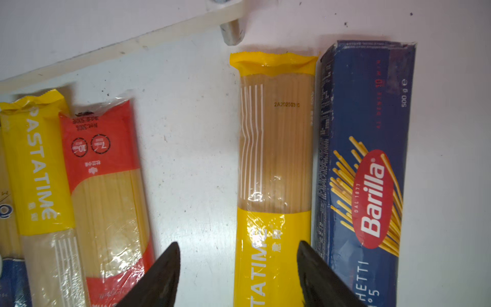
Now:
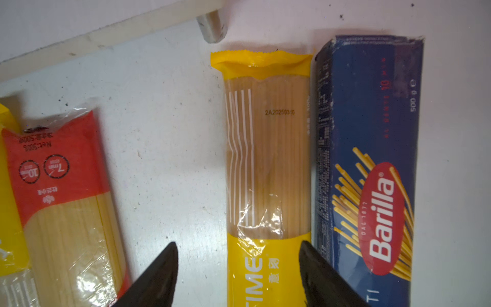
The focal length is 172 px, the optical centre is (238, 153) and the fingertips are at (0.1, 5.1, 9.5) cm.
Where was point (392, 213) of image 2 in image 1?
[382, 194]
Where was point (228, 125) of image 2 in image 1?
[242, 115]
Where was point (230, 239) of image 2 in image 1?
[240, 212]
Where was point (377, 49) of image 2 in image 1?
[373, 52]
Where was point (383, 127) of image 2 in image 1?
[376, 119]
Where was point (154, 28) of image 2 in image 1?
[186, 33]
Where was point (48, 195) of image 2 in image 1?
[93, 167]
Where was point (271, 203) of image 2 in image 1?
[277, 182]
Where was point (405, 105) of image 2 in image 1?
[397, 101]
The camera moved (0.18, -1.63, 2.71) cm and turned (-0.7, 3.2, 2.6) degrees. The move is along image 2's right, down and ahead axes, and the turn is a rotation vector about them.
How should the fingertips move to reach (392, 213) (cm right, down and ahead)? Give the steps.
In image 1: (382, 194)
Lens distortion: small
Corrected for the turn = (382, 194) rotated by (0.7, -3.2, -2.6) degrees = (368, 184)
Parallax in y = 184 - 213 = -29 px
Pixels from centre = 184 - 153 = 31 px
Depth = (focal length * move down - pixels from centre * move ahead) / parallax = (172 * (-1.63) - 31 * 2.71) / (-29) = (-280.36 - 84.01) / (-29) = -364.37 / (-29) = 12.6 cm
Right of the camera ≈ 11.4 cm
Down from the camera ≈ 4.1 cm
Offset = (right, down, depth) - fingertips = (11.4, 4.1, 12.6) - (0.1, 5.1, 9.5) = (11.3, -1.0, 3.1) cm
Between the fingers? no
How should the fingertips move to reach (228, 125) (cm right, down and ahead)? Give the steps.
In image 1: (242, 115)
Lens distortion: small
Corrected for the turn = (242, 115) rotated by (0.7, -3.2, -2.6) degrees = (231, 113)
Parallax in y = 113 - 125 = -12 px
Pixels from centre = 113 - 153 = -40 px
Depth = (focal length * move down - pixels from centre * move ahead) / parallax = (172 * (-1.63) - (-40) * 2.71) / (-12) = (-280.36 - (-108.4)) / (-12) = -171.96 / (-12) = 14.3 cm
Right of the camera ≈ -0.8 cm
Down from the camera ≈ -2.1 cm
Offset = (right, down, depth) - fingertips = (-0.8, -2.1, 14.3) - (0.1, 5.1, 9.5) = (-0.9, -7.2, 4.8) cm
Between the fingers? no
